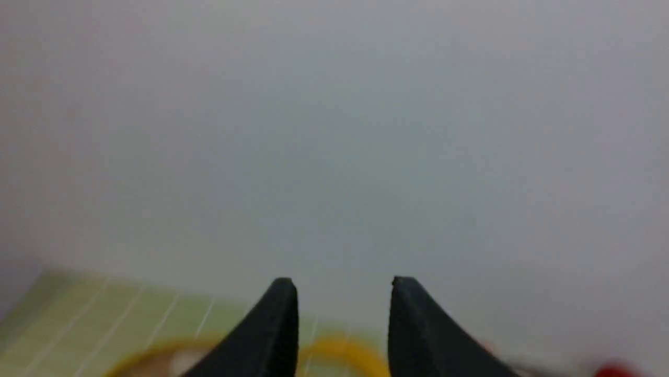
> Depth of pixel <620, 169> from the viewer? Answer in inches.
~19.4 inches
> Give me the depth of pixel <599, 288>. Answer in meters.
~0.567 meters
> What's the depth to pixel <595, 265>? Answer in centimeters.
~55.2 centimeters
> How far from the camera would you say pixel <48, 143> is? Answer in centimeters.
~51.2 centimeters
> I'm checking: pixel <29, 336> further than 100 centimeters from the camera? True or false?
false
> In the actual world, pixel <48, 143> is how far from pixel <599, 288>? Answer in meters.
~0.650 meters
